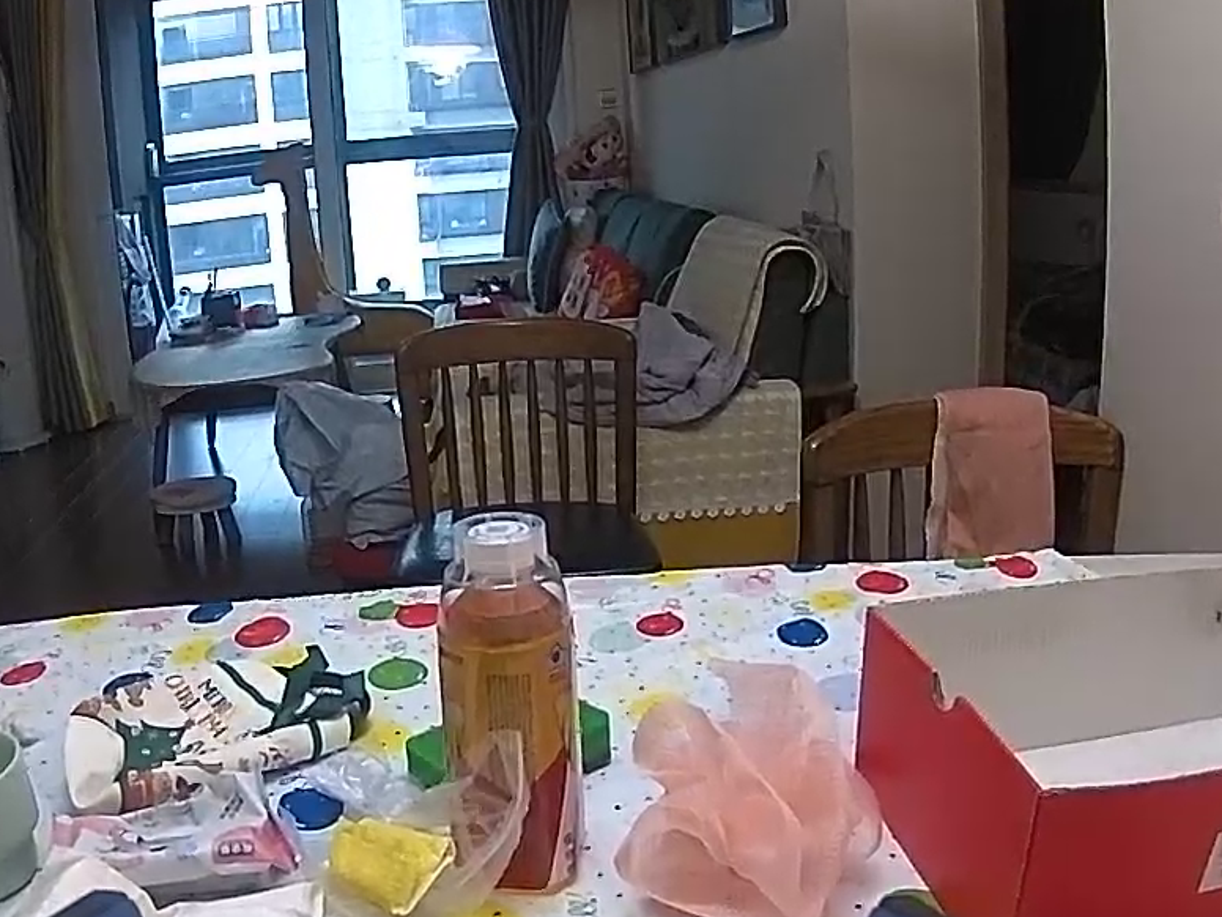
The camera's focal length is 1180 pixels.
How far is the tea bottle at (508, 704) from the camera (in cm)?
56.8
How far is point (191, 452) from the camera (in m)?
4.102
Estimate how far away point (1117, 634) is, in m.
0.653
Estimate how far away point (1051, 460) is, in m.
1.355
